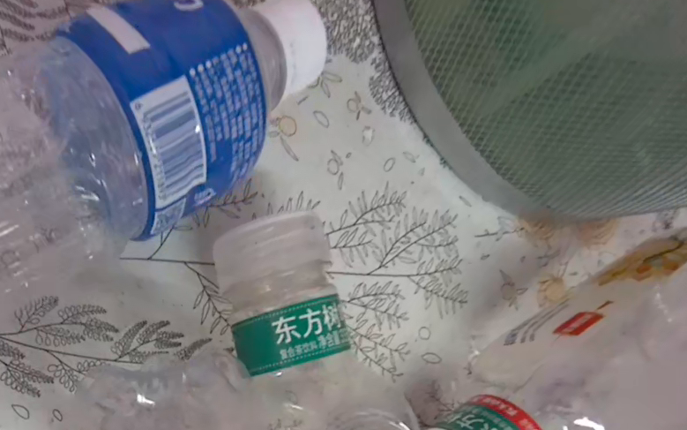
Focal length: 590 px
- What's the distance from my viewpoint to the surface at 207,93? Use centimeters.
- Roughly 17.5 centimeters.
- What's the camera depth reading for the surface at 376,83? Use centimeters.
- Roughly 30.3 centimeters.
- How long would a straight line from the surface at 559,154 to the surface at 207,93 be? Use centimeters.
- Roughly 16.6 centimeters.
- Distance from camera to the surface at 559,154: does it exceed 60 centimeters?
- No.
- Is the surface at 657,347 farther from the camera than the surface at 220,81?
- Yes.
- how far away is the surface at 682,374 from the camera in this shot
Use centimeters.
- Roughly 28.6 centimeters.
